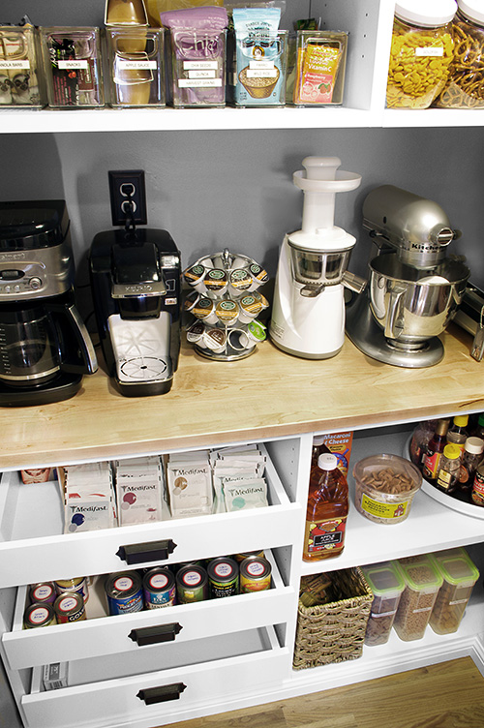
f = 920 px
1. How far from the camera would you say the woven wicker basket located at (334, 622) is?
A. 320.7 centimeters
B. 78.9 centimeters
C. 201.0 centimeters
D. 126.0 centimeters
C
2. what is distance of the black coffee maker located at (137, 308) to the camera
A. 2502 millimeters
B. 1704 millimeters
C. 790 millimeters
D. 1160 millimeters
B
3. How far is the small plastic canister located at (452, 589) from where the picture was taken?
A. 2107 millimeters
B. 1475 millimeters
A
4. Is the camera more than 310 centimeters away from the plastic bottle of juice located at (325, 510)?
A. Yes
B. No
B
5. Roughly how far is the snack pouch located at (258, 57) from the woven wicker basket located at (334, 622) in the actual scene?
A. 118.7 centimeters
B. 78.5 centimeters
A
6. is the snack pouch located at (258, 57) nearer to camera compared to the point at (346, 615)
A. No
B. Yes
B
